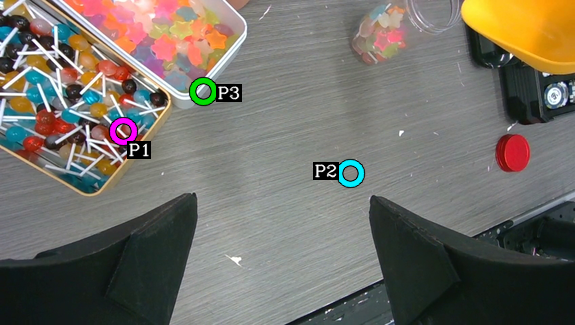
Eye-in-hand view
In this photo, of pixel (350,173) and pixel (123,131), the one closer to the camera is pixel (123,131).
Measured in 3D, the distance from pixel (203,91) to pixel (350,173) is 21.1 cm.
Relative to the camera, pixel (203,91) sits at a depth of 29.1 cm.
